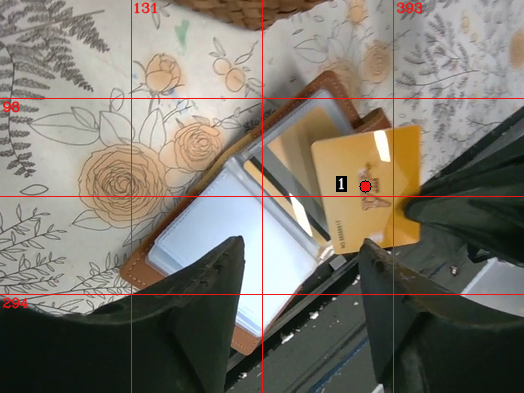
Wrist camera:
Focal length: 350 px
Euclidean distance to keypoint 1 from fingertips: 6 centimeters
